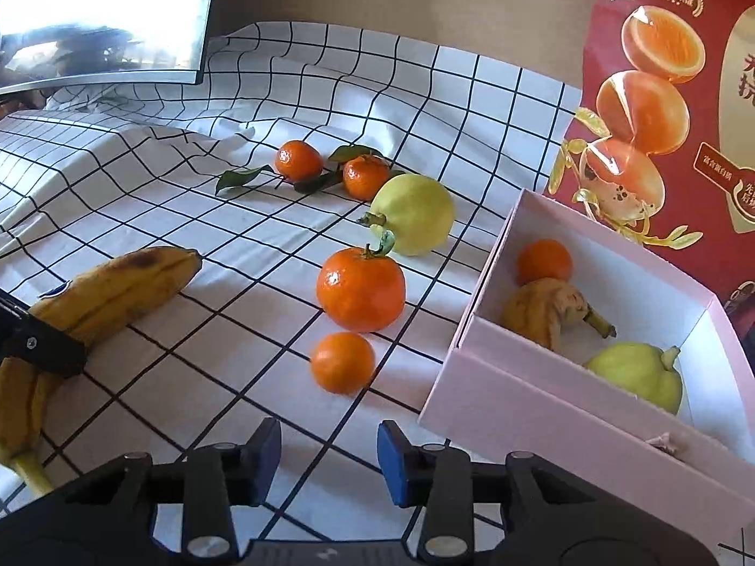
Q: If the banana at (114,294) were picked up and set down at the lemon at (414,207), which way would it have moved across the image: left or right?
A: right
Q: Which horizontal direction in the frame leads the pink box at (504,394) to the banana?
A: left
Q: Which side of the image would the banana move toward on its way to the small orange at (342,360), the left or the right?
A: right
Q: Is the small orange at (342,360) narrow enough to fit between the fingers when they open to 0.5in? Yes or no?
A: No.
Q: hey, quick one: if someone slid the lemon over to the pink box at (504,394), would it be getting closer to the camera or farther from it?
A: closer
Q: In this photo, which way must the pink box at (504,394) travel vertically to reach the banana: up or down?
A: up
